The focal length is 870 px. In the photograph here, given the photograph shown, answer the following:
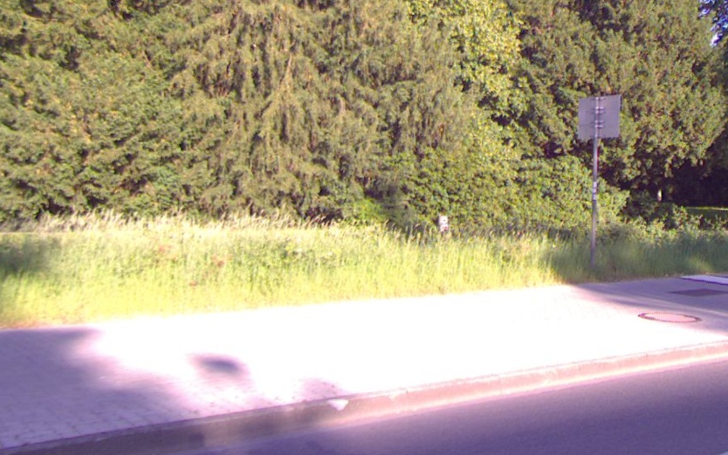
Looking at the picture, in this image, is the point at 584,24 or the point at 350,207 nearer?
the point at 350,207

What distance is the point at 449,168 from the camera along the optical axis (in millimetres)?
30275

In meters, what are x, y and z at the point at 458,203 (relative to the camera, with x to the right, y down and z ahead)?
(3.52, -0.84, 31.79)

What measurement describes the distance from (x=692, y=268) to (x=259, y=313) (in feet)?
34.5

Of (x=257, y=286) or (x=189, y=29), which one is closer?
(x=257, y=286)

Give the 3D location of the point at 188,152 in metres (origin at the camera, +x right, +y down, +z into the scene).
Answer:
(-6.00, -2.49, 30.23)

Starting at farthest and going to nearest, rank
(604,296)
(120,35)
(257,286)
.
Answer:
(120,35) → (604,296) → (257,286)

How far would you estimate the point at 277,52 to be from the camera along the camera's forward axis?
30409 millimetres

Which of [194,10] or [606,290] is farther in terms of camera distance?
[194,10]

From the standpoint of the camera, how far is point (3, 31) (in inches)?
1127

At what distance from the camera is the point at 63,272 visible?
10.7 m

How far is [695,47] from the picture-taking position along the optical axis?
36.8m

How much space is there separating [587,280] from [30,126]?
18280 millimetres

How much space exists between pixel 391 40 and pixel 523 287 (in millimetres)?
19710

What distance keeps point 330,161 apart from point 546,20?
13.7 m

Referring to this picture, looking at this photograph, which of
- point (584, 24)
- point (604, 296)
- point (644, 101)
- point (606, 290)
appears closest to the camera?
point (604, 296)

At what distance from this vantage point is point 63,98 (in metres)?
26.0

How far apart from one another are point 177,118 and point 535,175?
46.1ft

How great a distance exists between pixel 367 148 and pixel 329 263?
16967 mm

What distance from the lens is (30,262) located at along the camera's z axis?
35.7 feet

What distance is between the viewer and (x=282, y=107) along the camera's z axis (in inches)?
1200

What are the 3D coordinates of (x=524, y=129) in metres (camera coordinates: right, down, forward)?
(6.82, -3.98, 36.16)

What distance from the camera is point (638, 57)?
36181 mm
